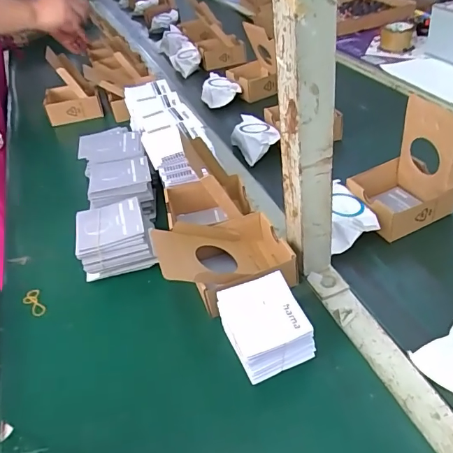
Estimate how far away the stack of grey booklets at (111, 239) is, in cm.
58.0
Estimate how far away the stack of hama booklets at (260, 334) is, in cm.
44.8
